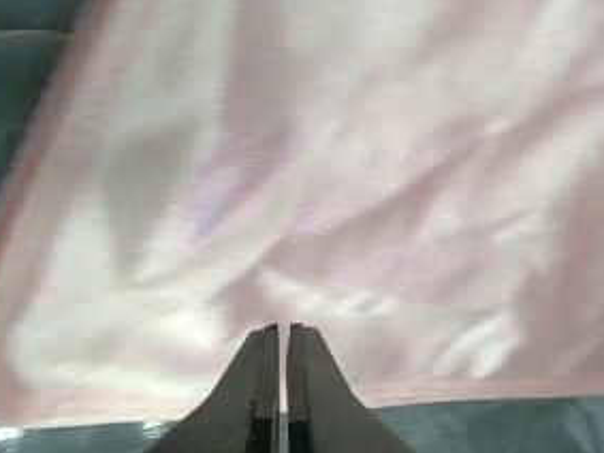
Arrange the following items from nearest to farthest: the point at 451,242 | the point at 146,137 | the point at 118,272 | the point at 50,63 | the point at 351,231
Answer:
1. the point at 50,63
2. the point at 146,137
3. the point at 118,272
4. the point at 351,231
5. the point at 451,242

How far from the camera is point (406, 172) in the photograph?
197mm

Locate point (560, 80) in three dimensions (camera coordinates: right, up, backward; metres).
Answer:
(0.062, 0.035, -0.202)

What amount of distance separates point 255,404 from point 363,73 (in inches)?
3.32

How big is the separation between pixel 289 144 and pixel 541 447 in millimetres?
293

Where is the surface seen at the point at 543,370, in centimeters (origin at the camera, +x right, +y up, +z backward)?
(9.6, -5.7, -33.3)

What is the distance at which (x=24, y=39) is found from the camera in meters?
0.13

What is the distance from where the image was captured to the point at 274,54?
0.502 ft

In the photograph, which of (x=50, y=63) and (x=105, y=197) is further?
(x=105, y=197)

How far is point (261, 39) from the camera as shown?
0.490 feet

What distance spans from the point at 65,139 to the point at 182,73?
0.076 feet

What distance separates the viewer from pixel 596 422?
1.400 ft

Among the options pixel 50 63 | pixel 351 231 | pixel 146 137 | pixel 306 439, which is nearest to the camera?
pixel 306 439

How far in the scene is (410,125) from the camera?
0.19 meters

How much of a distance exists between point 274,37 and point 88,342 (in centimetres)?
8.0

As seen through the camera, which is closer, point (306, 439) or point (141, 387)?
point (306, 439)

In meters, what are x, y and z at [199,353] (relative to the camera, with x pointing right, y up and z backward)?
(-0.026, -0.032, -0.208)

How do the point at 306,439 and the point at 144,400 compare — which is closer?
the point at 306,439

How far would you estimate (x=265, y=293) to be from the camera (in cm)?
20.3

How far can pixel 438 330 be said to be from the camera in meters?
0.26

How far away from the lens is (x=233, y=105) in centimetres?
15.7

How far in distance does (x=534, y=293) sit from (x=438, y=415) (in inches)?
2.58
